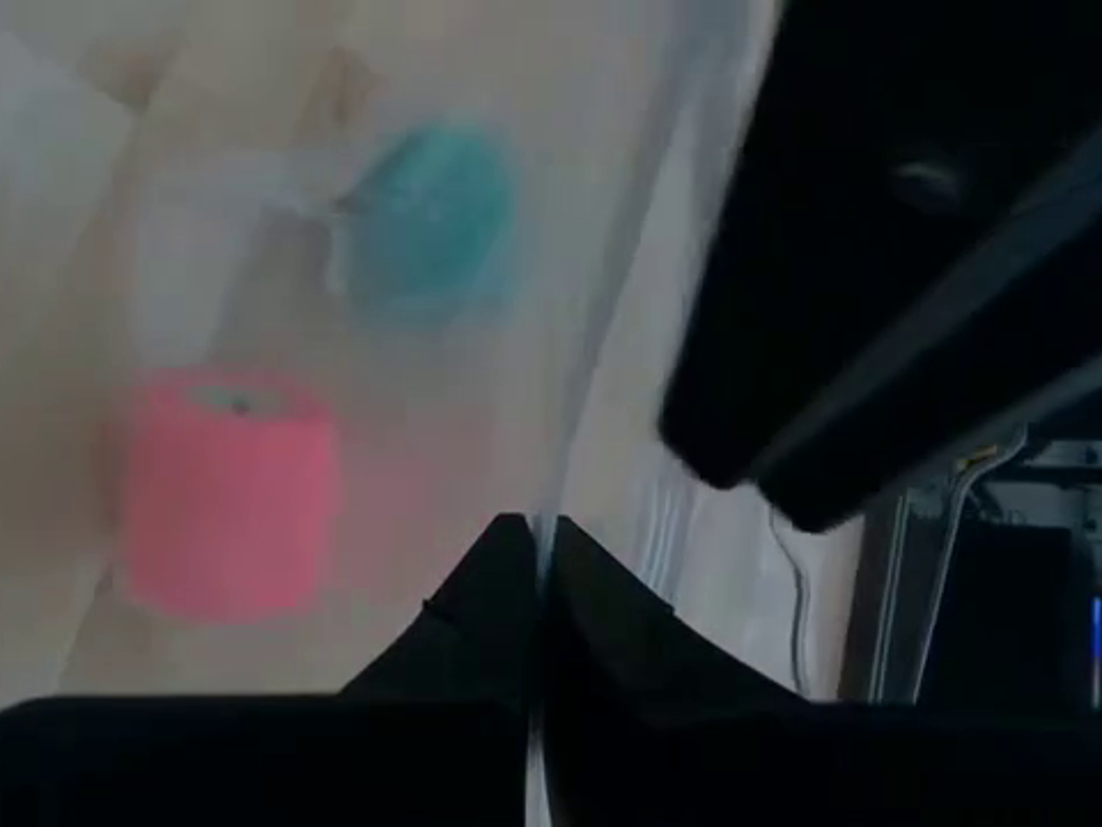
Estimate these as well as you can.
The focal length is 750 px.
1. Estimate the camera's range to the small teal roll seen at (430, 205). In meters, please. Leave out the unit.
0.284
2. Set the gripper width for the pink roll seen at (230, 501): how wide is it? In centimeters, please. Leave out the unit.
7.0
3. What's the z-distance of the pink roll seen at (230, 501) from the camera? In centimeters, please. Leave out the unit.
23.2
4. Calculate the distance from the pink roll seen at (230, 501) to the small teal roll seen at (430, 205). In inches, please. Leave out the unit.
5.3
